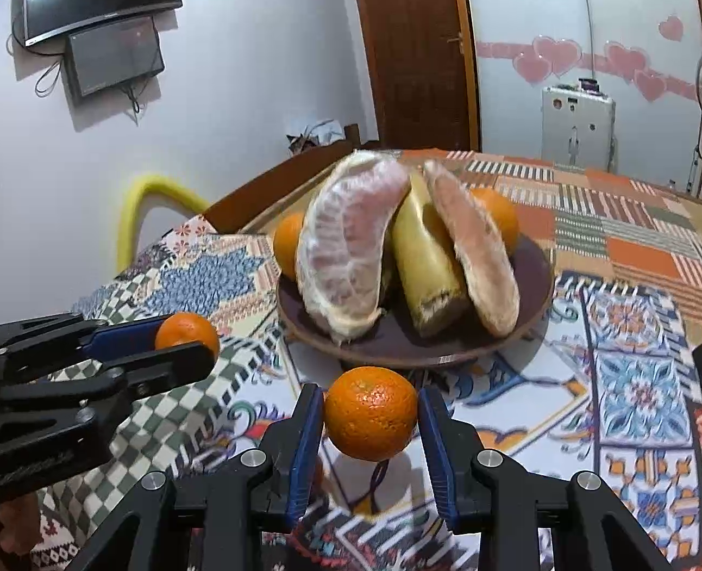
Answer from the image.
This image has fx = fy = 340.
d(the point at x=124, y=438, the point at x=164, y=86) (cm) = 149.1
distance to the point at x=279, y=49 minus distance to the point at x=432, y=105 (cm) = -71.5
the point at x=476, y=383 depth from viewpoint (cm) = 17.0
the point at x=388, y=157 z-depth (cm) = 20.1
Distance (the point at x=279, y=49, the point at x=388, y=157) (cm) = 202.8
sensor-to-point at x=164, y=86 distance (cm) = 109.8
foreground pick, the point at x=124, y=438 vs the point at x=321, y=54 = point at x=124, y=438
